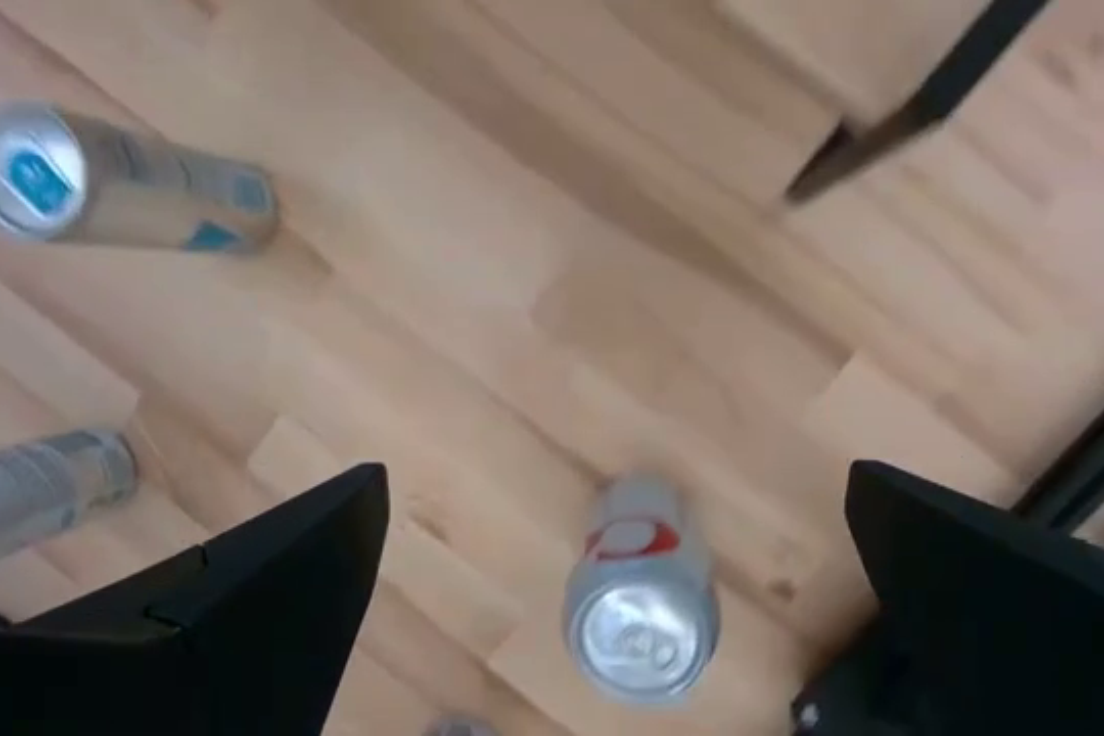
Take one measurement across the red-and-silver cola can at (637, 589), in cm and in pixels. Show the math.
True size ≈ 5.8 cm
Endpoints: (567, 589), (712, 589)
Size in pixels = 712 - 567 = 145 px
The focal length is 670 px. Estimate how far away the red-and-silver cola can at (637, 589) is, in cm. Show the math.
Depth = focal length × true size / size in pixels = 670 × 5.8 / 145 = 26.8 cm
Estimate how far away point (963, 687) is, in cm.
8.2
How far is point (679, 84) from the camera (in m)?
0.346
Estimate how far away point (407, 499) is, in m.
0.395
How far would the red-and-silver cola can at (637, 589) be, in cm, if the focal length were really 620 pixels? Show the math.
Depth = focal length × true size / size in pixels = 620 × 5.8 / 145 = 24.8 cm
